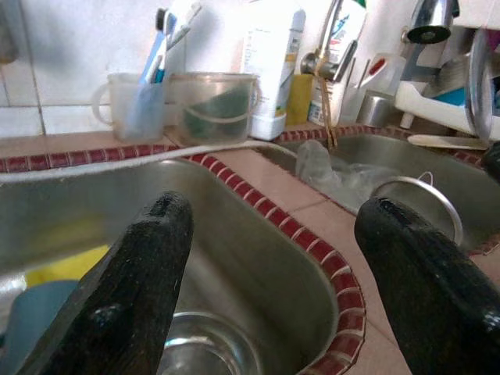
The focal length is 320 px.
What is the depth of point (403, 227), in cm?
8.0
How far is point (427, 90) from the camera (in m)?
0.718
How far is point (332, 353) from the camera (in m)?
0.185
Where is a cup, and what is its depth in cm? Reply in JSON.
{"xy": [137, 103], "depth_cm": 38.8}
